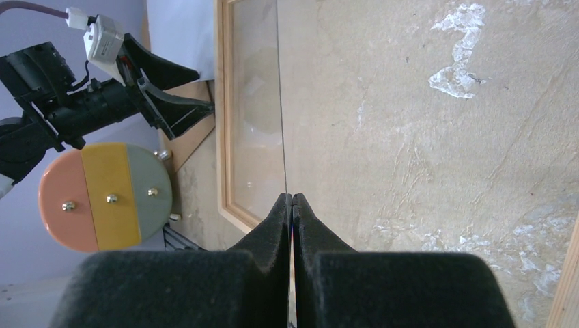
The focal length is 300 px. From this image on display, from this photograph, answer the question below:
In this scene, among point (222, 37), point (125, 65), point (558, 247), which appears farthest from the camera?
point (222, 37)

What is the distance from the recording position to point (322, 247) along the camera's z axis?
3.20 inches

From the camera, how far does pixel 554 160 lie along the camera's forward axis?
166 millimetres

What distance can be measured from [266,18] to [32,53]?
283 millimetres

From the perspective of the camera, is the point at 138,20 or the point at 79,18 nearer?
the point at 79,18

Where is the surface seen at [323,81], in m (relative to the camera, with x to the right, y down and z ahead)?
(0.028, -0.087, 0.297)

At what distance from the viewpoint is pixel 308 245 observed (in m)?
0.082

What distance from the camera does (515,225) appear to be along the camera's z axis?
0.606 ft

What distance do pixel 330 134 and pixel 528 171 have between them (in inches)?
6.52

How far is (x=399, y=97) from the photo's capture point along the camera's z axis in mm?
235

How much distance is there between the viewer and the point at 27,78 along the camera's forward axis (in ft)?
1.166

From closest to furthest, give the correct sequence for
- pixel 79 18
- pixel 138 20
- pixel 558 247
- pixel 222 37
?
1. pixel 558 247
2. pixel 79 18
3. pixel 222 37
4. pixel 138 20

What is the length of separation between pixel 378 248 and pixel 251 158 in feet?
0.731

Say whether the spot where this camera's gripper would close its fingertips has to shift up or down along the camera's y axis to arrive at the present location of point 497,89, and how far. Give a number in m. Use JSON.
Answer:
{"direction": "up", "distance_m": 0.064}

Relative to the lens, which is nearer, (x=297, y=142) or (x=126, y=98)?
(x=297, y=142)

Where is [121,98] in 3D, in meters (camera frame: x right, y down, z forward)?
(-0.231, -0.094, 0.393)

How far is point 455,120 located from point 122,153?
62.9cm

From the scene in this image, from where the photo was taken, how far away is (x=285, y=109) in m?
0.350

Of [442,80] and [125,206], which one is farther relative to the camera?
[125,206]

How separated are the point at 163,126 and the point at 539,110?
40.6 centimetres

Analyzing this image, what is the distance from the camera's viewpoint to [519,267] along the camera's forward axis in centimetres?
18.5

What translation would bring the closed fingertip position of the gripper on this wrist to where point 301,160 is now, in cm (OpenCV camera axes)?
(0.9, -2.5, 18.8)

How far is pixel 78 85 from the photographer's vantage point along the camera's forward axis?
40.1cm

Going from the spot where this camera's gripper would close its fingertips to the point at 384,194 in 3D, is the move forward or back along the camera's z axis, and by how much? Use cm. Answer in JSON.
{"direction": "forward", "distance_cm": 10.8}

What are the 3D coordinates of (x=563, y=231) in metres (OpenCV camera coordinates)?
(0.153, 0.036, 0.167)

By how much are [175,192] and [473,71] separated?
0.681 meters

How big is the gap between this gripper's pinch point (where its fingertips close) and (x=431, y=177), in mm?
128
